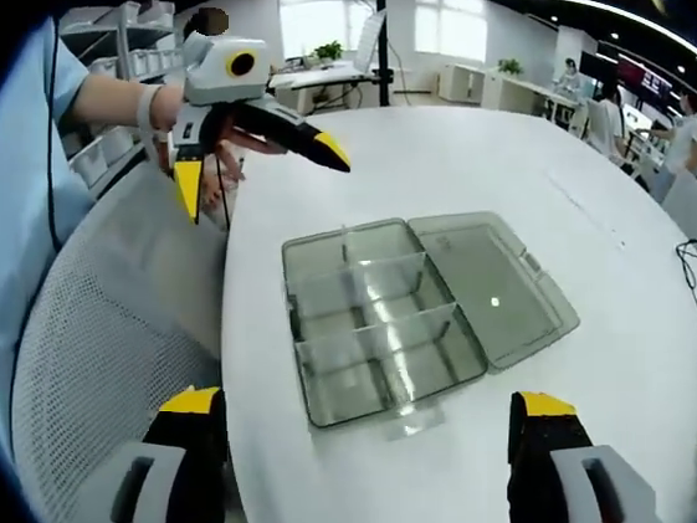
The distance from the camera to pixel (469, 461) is 130 mm.
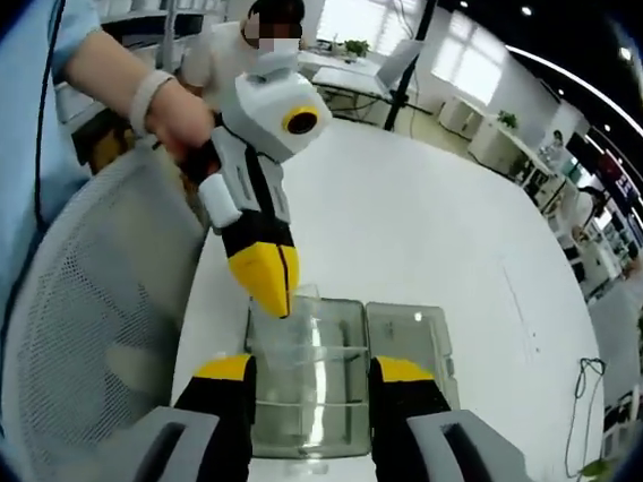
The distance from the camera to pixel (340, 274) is 313 mm.
